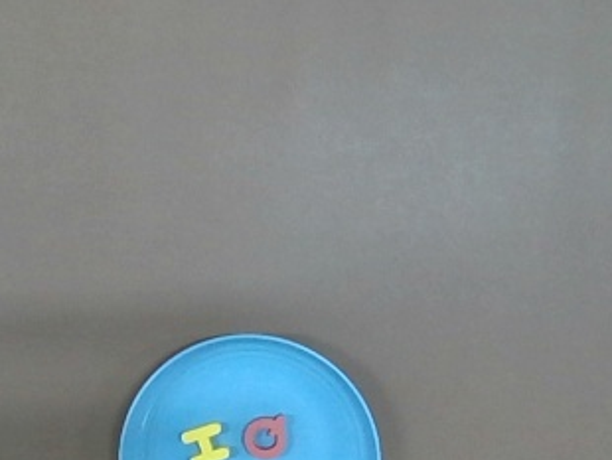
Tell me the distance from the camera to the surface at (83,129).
22.8 inches

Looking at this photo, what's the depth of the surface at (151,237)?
22.9 inches

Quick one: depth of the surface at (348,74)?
23.0 inches

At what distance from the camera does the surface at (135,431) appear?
22.1 inches

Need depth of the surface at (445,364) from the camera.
23.1 inches

